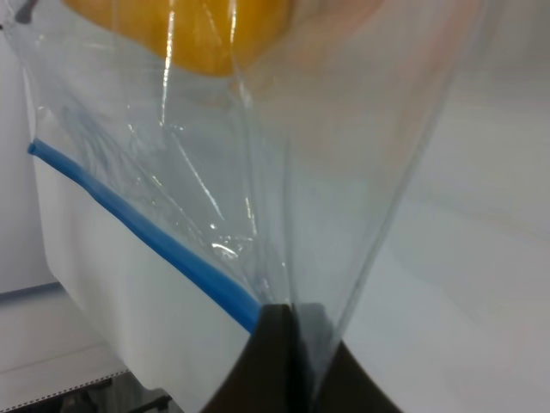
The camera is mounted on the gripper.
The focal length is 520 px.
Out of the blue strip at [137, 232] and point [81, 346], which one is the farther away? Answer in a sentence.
Between the blue strip at [137, 232] and point [81, 346], the object deeper in the scene is point [81, 346].

